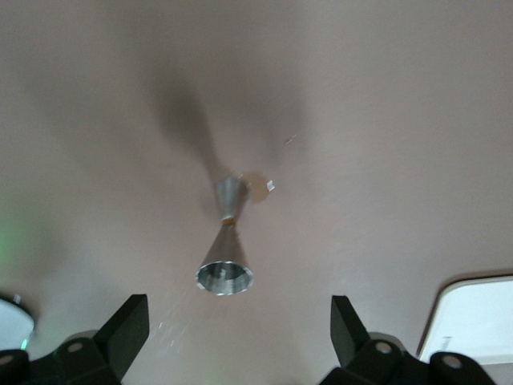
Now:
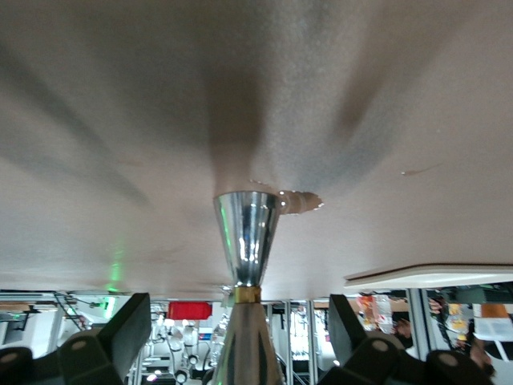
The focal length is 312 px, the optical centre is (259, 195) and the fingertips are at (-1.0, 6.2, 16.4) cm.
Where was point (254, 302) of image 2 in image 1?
[229, 225]
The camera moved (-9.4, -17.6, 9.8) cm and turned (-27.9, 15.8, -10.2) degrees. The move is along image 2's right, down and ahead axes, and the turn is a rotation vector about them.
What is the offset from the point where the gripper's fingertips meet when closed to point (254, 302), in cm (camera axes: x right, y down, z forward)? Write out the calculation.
Same point in image 1: (229, 225)
Lens distortion: small
Corrected for the turn = (229, 225) rotated by (27.9, -15.8, 10.2) degrees = (139, 47)
Disparity in y = 47 - 302 = -255 px
Pixels from centre = 47 - 195 = -148 px
Depth = (focal length * move down - pixels from centre * move ahead) / disparity = (312 * (-17.6) - (-148) * 9.8) / (-255) = (-5491.2 - (-1450.4)) / (-255) = -4040.8 / (-255) = 15.8 cm
Right of the camera = (x - centre x) * depth / focal length = (254 - 259) * 15.8 / 312 = -0.3 cm
Down from the camera = (y - centre y) * depth / focal length = (302 - 195) * 15.8 / 312 = 5.4 cm
From the fingertips = (right, down, depth) - fingertips = (-0.3, 5.4, 15.8) - (-1.0, 6.2, 16.4) = (0.7, -0.8, -0.6) cm
Between the fingers? yes
